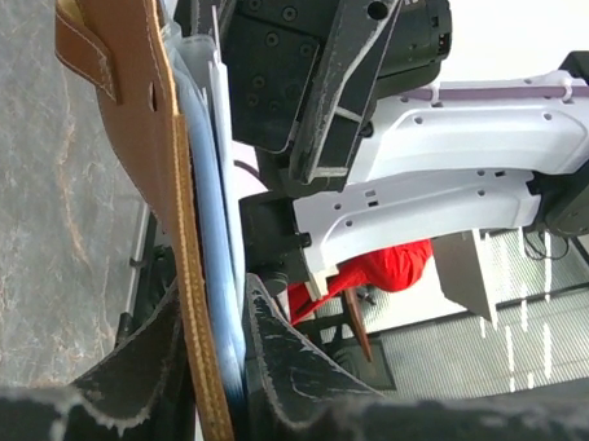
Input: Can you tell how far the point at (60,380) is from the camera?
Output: 33.5 cm
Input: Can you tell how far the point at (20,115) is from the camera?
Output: 37.0 cm
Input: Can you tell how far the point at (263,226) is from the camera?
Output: 48.6 cm
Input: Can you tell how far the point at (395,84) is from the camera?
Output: 33.7 cm
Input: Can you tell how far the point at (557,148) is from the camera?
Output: 42.5 cm
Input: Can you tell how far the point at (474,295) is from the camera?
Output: 119.3 cm
